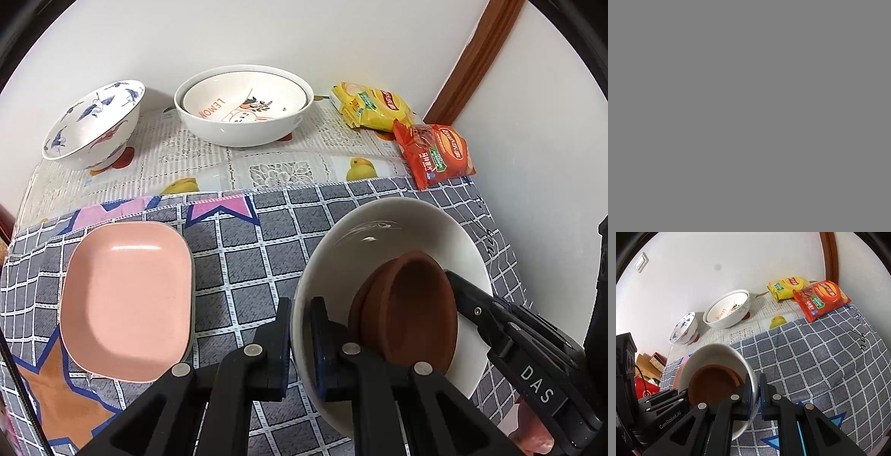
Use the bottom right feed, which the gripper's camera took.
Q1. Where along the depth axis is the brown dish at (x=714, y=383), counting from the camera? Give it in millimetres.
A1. 121

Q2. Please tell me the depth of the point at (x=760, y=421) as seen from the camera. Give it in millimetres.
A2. 181

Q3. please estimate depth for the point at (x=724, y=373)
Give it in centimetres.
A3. 11.9

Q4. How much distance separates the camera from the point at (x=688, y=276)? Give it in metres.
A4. 0.302

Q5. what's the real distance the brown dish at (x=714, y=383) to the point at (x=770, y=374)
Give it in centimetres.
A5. 13.9

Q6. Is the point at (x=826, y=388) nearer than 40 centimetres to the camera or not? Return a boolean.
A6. true

